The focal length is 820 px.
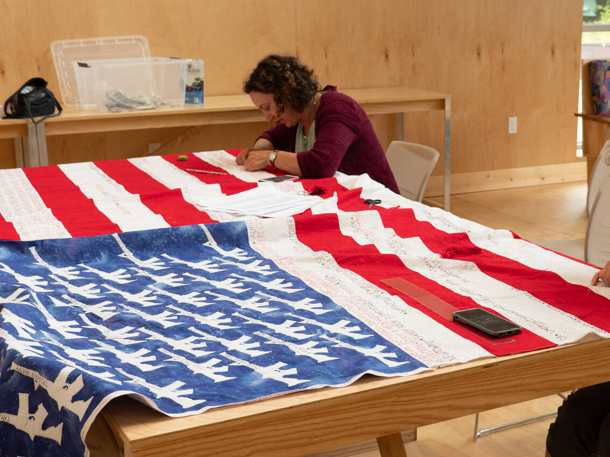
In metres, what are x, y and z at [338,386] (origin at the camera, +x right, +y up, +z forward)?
(0.04, -0.20, 1.05)

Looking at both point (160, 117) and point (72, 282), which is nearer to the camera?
point (72, 282)

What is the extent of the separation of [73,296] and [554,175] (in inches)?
184

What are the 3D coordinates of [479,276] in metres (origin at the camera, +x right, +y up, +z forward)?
(0.32, -0.09, 1.51)

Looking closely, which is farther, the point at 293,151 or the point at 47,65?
the point at 47,65

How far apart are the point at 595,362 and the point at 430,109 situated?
3572mm

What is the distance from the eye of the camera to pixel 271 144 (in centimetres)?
310

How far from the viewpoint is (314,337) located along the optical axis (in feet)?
4.04

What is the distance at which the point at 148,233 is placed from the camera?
178 cm

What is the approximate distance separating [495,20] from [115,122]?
8.43ft

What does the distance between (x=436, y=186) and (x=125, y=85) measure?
209 cm

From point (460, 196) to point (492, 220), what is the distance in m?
0.73

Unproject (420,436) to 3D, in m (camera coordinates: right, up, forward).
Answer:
(0.32, -0.58, 2.26)

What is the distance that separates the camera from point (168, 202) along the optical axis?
2248 mm

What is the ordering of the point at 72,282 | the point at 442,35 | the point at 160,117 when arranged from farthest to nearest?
1. the point at 442,35
2. the point at 160,117
3. the point at 72,282

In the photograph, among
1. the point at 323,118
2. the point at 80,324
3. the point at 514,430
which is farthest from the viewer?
the point at 323,118

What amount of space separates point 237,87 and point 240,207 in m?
2.72

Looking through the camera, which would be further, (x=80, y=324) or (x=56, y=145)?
(x=56, y=145)

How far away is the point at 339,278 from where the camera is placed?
152 cm

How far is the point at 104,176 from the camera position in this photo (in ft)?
8.65

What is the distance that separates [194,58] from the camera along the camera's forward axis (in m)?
4.63

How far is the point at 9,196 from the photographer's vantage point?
235 centimetres

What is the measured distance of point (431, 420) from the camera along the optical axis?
111 centimetres
